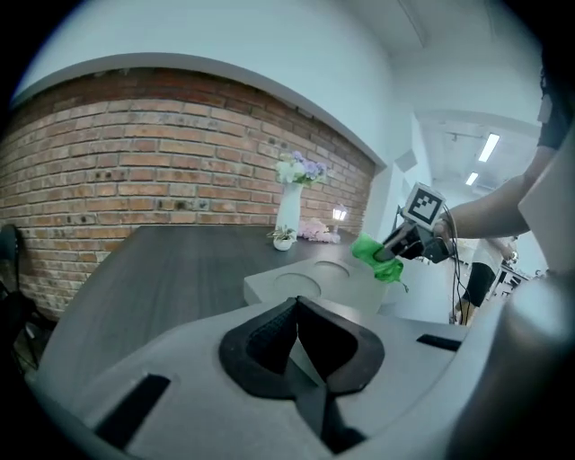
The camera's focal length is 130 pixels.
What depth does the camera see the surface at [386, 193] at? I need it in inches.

44.1 in

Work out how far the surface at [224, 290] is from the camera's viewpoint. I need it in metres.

0.233 m

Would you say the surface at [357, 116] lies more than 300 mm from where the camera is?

yes

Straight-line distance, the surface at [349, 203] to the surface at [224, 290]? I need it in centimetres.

111.9 cm

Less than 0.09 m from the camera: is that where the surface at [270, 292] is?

no

